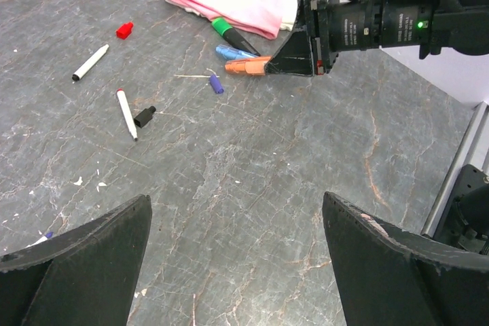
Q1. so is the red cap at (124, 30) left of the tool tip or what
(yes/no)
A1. yes

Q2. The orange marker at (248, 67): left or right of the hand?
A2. right

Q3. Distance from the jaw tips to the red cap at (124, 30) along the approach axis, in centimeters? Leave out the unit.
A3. 37.4

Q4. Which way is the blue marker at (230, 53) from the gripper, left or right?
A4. left

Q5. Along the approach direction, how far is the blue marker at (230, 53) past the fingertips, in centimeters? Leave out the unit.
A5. 35.8

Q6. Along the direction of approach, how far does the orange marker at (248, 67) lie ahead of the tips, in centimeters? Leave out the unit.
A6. 31.7

